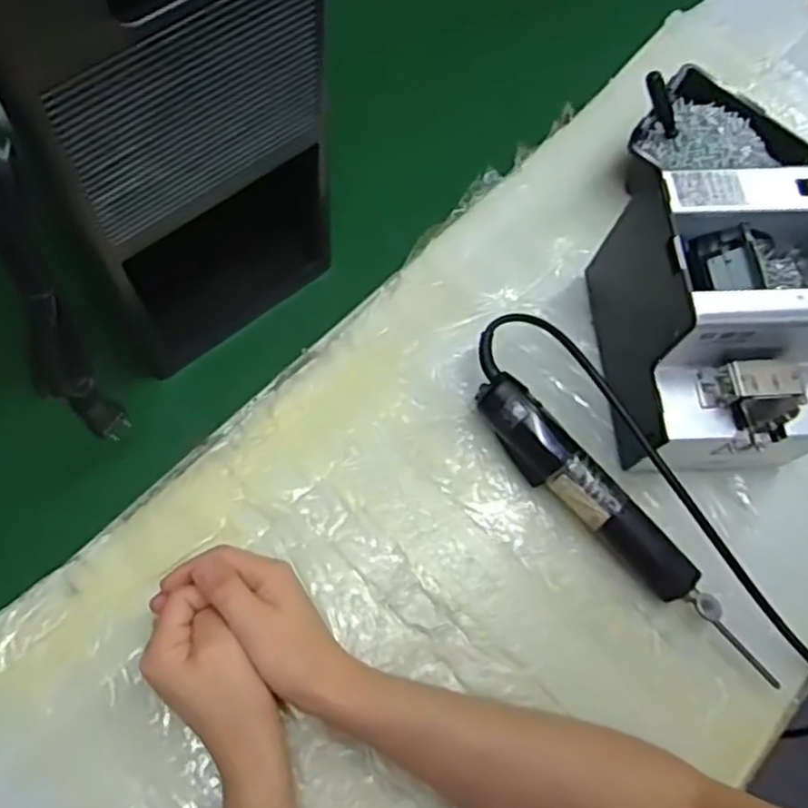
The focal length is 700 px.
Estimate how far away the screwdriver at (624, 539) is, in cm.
50.7
